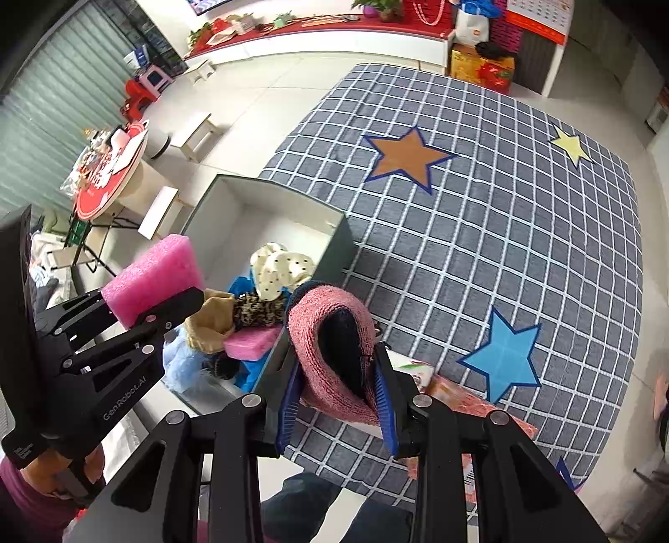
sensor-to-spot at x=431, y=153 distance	0.360 m
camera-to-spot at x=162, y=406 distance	0.963 m
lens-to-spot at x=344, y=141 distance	0.395 m
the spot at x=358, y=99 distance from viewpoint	0.415 m
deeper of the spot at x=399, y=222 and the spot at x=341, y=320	The spot at x=399, y=222
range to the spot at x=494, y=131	0.346 m
